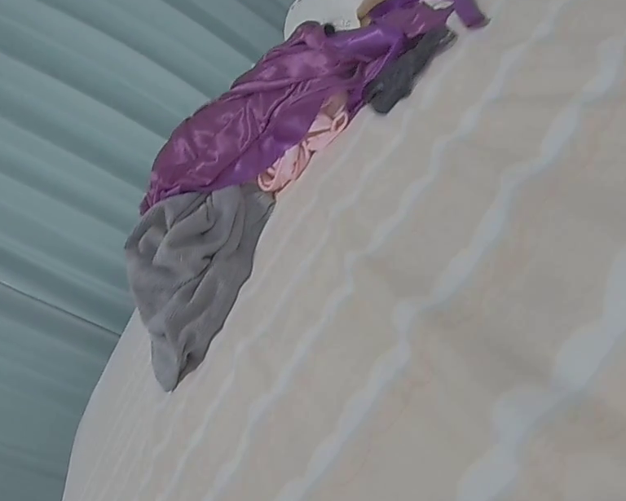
point (146, 47) distance to camera:
145 cm.
d_depth(point (466, 193), point (581, 200)):
6 cm.
d(point (449, 173), point (581, 200)):
9 cm.
estimated depth of point (87, 141):
150 cm.
point (449, 173) observed depth:
23 cm.
farther from camera (point (341, 288) vs point (76, 491)):
Point (76, 491).
spatial distance point (341, 288) to point (146, 47):
153 cm.
